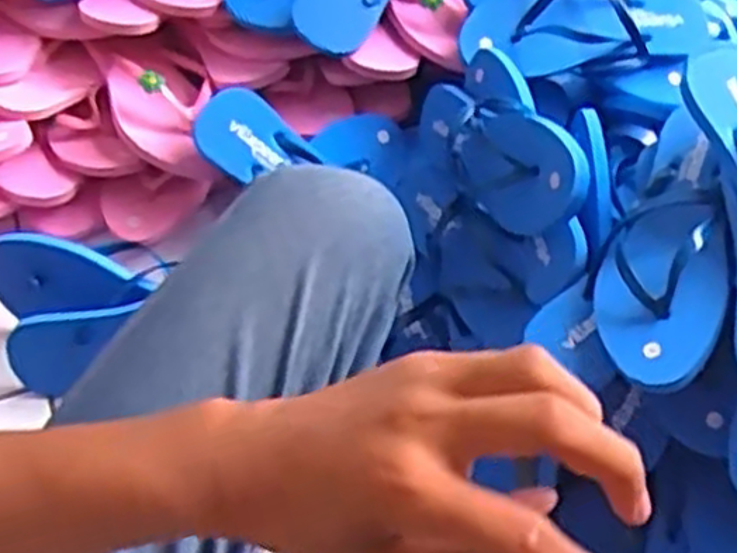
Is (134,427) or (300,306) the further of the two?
(300,306)

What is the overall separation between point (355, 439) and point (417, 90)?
0.60m

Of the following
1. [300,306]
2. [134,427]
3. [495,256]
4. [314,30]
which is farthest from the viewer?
[314,30]

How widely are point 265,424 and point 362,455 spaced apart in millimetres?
55

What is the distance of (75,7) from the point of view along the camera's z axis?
0.88 m

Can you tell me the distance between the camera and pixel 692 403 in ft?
2.25

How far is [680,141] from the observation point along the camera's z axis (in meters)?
0.71

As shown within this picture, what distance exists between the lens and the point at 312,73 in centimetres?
89.6

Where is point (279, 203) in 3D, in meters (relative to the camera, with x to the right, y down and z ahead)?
(-0.046, -0.040, 0.521)

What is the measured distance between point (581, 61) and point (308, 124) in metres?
0.26

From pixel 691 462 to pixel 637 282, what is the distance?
147 millimetres

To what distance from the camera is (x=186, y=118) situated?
866 mm

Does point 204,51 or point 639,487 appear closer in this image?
point 639,487

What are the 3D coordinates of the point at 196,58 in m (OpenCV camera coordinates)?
(-0.158, -0.204, 0.900)

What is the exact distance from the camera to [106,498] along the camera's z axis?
0.37m

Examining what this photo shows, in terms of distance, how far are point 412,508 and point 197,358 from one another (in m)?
0.21

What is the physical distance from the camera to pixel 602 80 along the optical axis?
0.86 m

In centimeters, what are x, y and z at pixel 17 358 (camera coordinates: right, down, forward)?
(-27.6, 6.2, 81.0)

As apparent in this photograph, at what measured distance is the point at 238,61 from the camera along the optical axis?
2.921 ft

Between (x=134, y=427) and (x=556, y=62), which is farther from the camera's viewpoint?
(x=556, y=62)

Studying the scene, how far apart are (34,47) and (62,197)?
0.474 feet

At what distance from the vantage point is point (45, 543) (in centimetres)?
38.6

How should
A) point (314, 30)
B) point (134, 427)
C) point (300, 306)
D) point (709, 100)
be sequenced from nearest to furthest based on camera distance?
point (134, 427)
point (300, 306)
point (709, 100)
point (314, 30)
